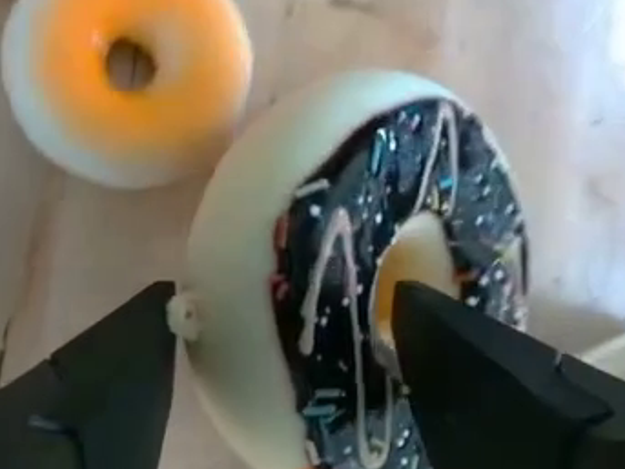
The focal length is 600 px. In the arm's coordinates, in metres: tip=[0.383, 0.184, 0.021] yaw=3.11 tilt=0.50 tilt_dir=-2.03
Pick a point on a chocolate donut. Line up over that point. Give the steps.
Chocolate donut: at (339, 305)
Spot straight below the gripper: (296, 313)
Error right in the image ~ 0.005 m
Error up in the image ~ 0.002 m
Image right, in the arm's axes = (cos(yaw), sin(yaw)) = (cos(3.11), sin(3.11)) = (-1.000, 0.032)
Image up, in the arm's axes = (-sin(yaw), cos(yaw)) = (-0.032, -1.000)
Move = error right * image right + error up * image up = 0.005 * (-1.000, 0.032) + 0.002 * (-0.032, -1.000) = (-0.005, -0.002) m
Target = tip + move = (0.383, 0.184) + (-0.005, -0.002) = (0.378, 0.182) m
Distance to move = sqrt((-0.005)**2 + (-0.002)**2) = 0.005 m
Lined up before moving (within 0.02 m)? 0.005 < 0.02, so yes
